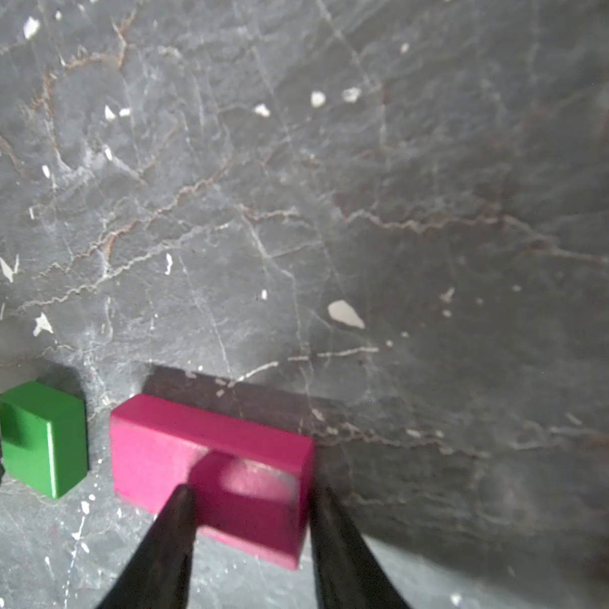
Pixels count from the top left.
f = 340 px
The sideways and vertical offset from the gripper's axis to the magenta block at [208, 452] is 0.5 inches to the left and 0.6 inches up.
